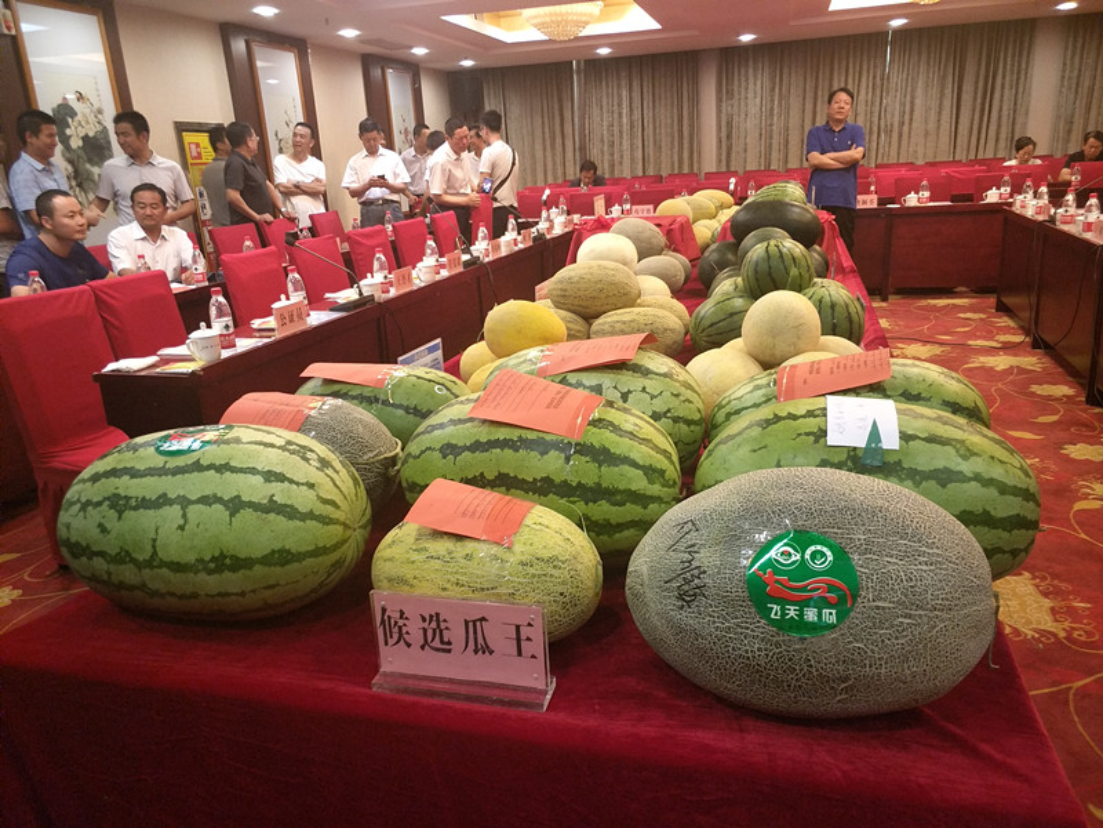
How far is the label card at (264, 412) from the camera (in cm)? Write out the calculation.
Edge pixels: (219, 422), (323, 399)
True span ≈ 16.8 cm
Apparent span = sqrt((323 - 219)^2 + (422 - 399)^2) = 107 px
Focal length ≈ 800 px
Distance = focal length * true span / apparent span = 800 * 16.8 / 107 = 125.6 cm
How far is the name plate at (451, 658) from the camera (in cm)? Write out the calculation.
Edge pixels: (376, 643), (549, 661)
True span ≈ 18.5 cm
Apparent span = sqrt((549 - 376)^2 + (661 - 643)^2) = 174 px
Distance = focal length * true span / apparent span = 800 * 18.5 / 174 = 85.1 cm
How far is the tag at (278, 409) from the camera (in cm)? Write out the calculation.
Edge pixels: (219, 422), (324, 399)
True span ≈ 16.9 cm
Apparent span = sqrt((324 - 219)^2 + (422 - 399)^2) = 107 px
Distance = focal length * true span / apparent span = 800 * 16.9 / 107 = 126.4 cm
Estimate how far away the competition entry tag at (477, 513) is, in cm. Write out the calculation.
Edge pixels: (416, 500), (521, 527)
True span ≈ 11.9 cm
Apparent span = sqrt((521 - 416)^2 + (527 - 500)^2) = 108 px
Distance = focal length * true span / apparent span = 800 * 11.9 / 108 = 88.1 cm
